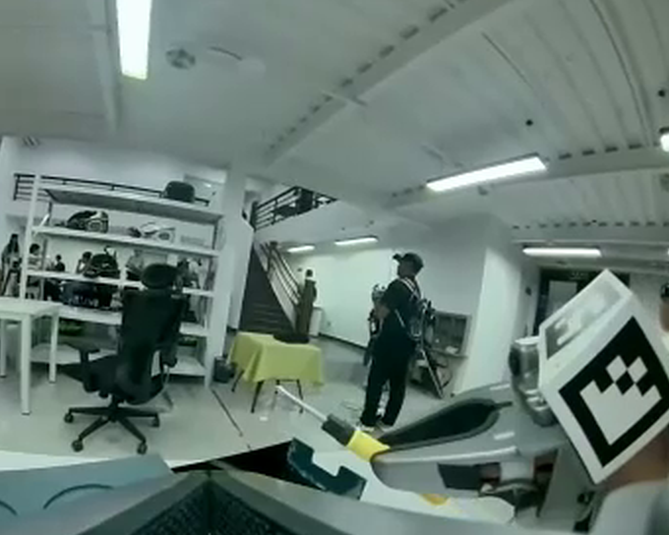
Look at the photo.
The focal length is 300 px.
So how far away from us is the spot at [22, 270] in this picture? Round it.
around 5 feet
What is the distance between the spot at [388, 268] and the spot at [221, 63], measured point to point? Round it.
around 16 feet
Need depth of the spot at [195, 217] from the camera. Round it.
around 10 feet
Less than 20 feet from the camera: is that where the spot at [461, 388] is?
yes
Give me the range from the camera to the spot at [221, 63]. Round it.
around 7 feet
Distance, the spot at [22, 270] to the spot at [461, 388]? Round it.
around 20 feet
